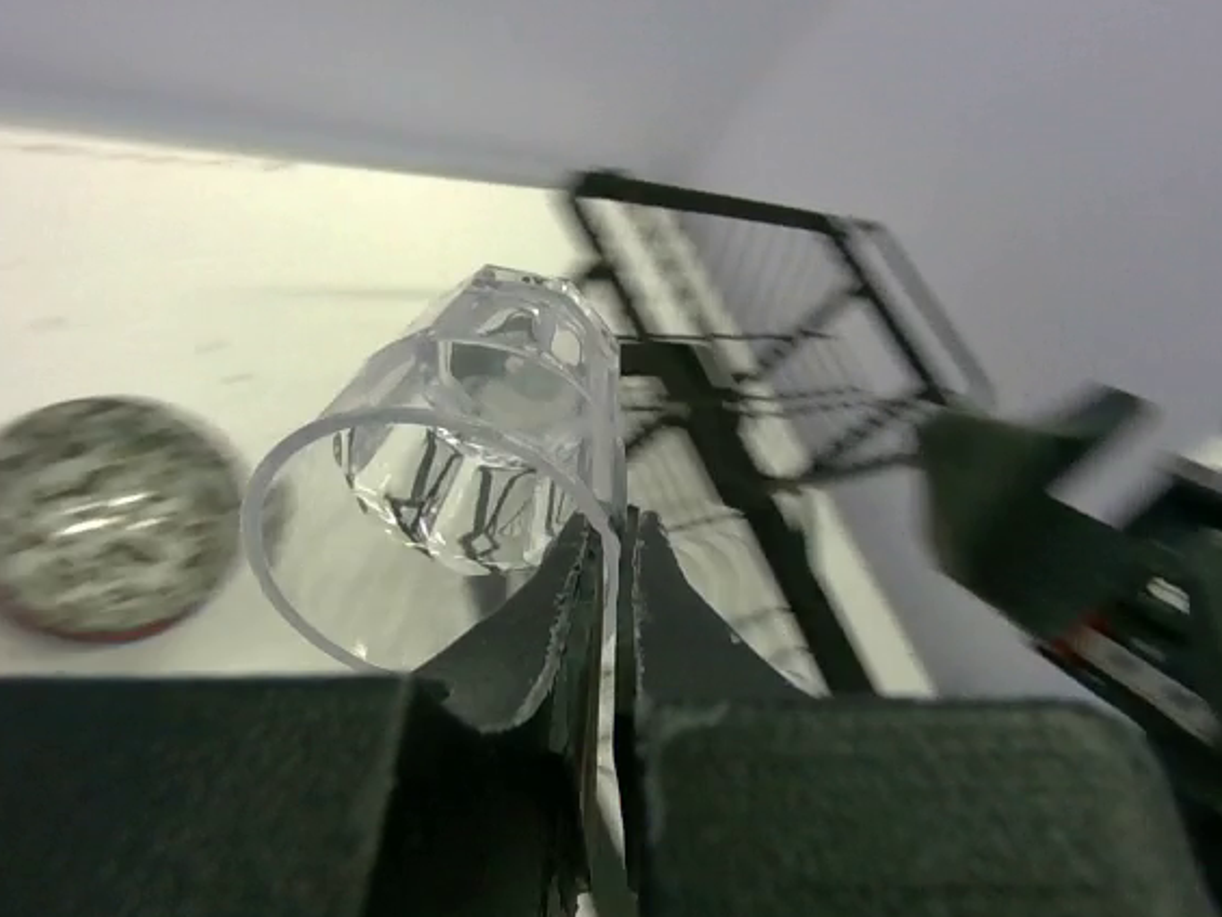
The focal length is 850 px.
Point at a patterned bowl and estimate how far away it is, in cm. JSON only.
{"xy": [104, 502], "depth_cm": 42.2}
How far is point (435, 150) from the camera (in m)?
0.80
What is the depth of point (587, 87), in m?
0.82
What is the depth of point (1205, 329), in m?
0.67
